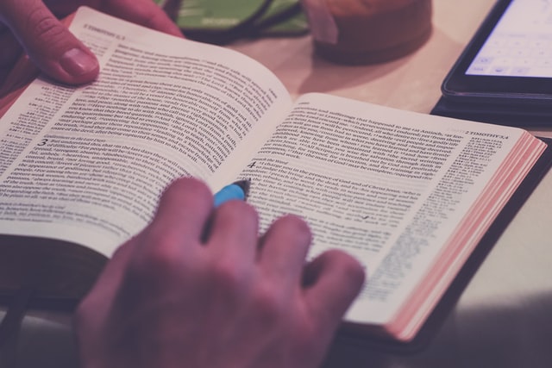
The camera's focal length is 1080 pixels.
<question>Check the photo: how much farther is the spot at (390, 1) than the book page located at (376, 187)? [millimetres] A rough figure will do. Number only.</question>
<answer>104</answer>
<question>The blue highlighter located at (232, 192) is how far from the camera? [millimetres] A rough figure will do. Number only.</question>
<answer>542</answer>
<question>Depth reading at the spot at (228, 280)? [millimetres] A rough figure will do. Number only.</question>
<answer>441</answer>
<question>Could you work out the distance between the book page located at (376, 187) and the blue highlighter located at (232, 192)? [millimetres] A rough figure will do. Number only.</question>
<answer>76</answer>
<question>Estimate how far from the lens the spot at (83, 265) is. [millimetres] A rough figure will do. Number only.</question>
<answer>542</answer>
